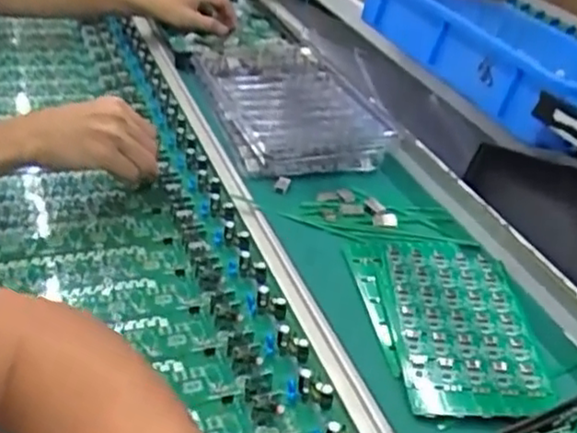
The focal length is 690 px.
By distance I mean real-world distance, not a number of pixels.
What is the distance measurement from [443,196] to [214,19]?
508 mm

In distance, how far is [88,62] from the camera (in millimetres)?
950

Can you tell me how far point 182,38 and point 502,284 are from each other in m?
0.63

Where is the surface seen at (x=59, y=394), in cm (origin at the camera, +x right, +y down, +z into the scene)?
(-9.0, 7.0, 27.1)

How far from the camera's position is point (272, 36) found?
41.53 inches

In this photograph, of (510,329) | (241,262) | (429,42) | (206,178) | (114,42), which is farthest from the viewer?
(114,42)

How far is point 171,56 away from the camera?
967 mm

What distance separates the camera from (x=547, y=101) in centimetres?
64.1

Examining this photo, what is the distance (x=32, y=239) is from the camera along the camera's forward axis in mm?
616

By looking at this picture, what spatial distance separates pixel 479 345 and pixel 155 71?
24.07 inches

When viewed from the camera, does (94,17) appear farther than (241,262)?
Yes

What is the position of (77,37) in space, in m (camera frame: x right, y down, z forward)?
(-0.316, -0.269, 1.037)

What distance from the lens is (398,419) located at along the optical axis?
46.7 centimetres

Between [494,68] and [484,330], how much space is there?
357 millimetres

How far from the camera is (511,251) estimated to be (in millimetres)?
607

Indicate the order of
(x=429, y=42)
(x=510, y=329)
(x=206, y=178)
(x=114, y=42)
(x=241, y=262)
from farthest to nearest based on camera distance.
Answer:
1. (x=114, y=42)
2. (x=429, y=42)
3. (x=206, y=178)
4. (x=241, y=262)
5. (x=510, y=329)

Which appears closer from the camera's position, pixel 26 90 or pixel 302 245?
pixel 302 245

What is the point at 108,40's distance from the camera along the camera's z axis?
1017 mm

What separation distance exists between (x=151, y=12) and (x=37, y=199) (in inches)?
18.40

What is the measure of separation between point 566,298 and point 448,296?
0.10 meters

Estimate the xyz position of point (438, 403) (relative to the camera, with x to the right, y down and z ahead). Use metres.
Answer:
(0.104, 0.130, 0.472)

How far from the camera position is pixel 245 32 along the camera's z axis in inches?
42.73

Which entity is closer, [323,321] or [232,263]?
[323,321]
